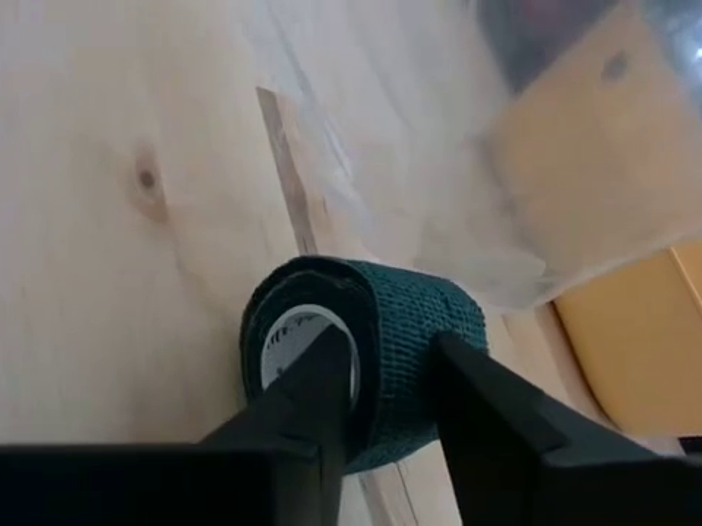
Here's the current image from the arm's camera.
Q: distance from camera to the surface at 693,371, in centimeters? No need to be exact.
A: 25 cm
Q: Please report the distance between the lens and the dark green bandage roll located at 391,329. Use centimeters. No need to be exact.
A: 9 cm
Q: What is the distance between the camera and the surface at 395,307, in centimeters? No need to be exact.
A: 9 cm
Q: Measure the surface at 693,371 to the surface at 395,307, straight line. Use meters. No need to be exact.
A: 0.24 m
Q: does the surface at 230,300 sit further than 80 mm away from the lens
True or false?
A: true
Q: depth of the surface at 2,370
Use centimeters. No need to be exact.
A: 8 cm
